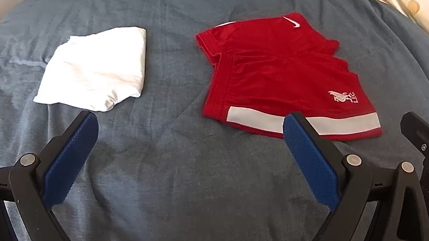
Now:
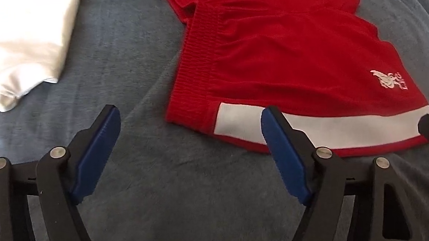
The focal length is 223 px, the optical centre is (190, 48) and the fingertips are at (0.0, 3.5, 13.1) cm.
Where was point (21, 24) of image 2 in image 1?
[109, 61]
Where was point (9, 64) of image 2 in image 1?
[110, 84]
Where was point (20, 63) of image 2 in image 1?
[117, 84]
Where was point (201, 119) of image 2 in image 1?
[220, 114]
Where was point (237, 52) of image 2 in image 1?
[242, 82]
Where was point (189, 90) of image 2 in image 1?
[215, 100]
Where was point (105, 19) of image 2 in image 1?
[164, 61]
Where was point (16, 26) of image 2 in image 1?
[105, 62]
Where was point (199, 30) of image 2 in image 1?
[221, 70]
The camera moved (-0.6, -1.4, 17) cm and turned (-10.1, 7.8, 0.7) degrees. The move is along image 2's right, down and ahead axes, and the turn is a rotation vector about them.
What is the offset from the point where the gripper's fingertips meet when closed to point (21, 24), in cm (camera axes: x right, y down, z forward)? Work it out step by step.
Match in image 1: (109, 61)
Lens distortion: too large to triangulate
Depth ≈ 21.2 cm
Right of the camera ≈ -20.4 cm
Down from the camera ≈ -3.0 cm
Offset = (right, down, depth) − fingertips = (-20.4, -3.0, 21.2) − (0.0, 3.5, 13.1) = (-20.4, -6.5, 8.1) cm
Between the fingers? no
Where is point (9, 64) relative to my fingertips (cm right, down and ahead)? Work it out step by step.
Match in image 1: (110, 84)
Lens distortion: too large to triangulate
Depth ≈ 16.6 cm
Right of the camera ≈ -17.8 cm
Down from the camera ≈ 1.6 cm
Offset = (right, down, depth) − fingertips = (-17.8, 1.6, 16.6) − (0.0, 3.5, 13.1) = (-17.8, -1.9, 3.5) cm
Between the fingers? no
